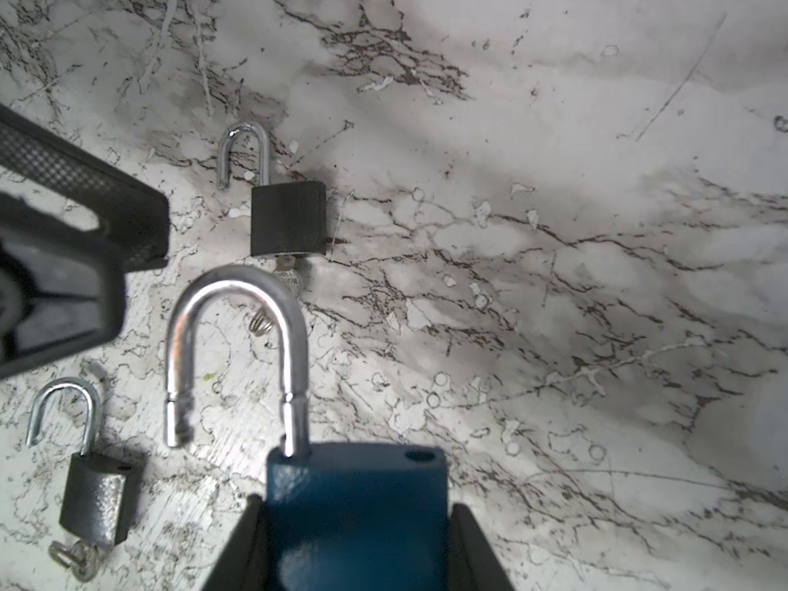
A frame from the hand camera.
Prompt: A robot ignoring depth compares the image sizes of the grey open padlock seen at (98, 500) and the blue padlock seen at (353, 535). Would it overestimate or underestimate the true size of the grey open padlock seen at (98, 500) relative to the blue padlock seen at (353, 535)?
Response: underestimate

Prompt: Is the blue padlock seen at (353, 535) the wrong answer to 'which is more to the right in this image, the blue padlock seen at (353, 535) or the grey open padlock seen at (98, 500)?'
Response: no

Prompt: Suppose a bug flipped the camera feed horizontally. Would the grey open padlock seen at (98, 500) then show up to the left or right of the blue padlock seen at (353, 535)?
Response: right

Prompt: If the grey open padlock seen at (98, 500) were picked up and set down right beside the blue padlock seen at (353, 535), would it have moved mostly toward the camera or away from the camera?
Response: toward the camera

